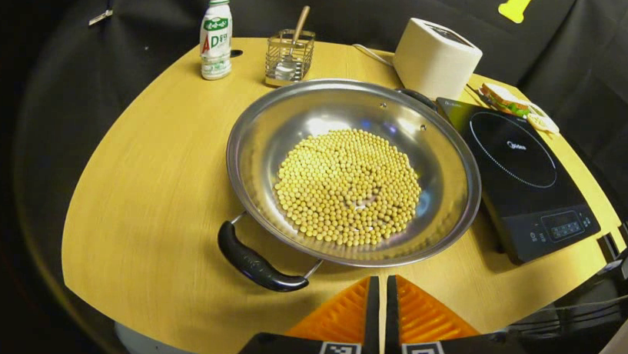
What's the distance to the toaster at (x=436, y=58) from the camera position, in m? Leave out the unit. 0.376
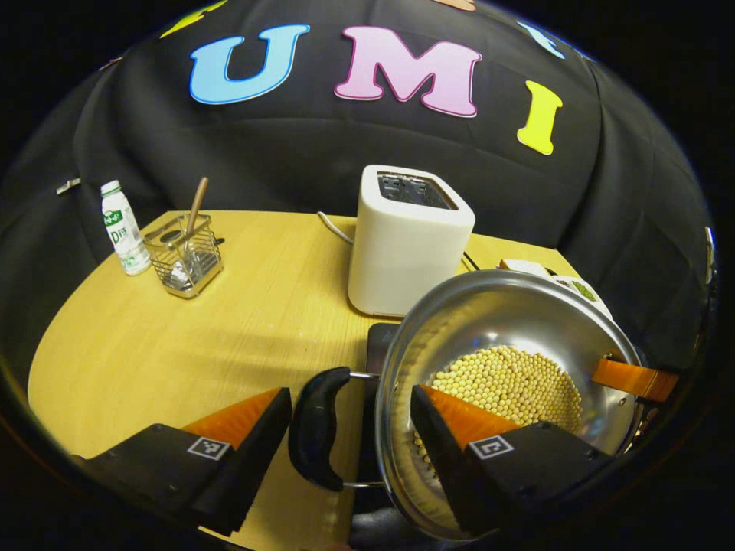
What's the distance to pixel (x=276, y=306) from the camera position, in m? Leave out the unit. 0.314
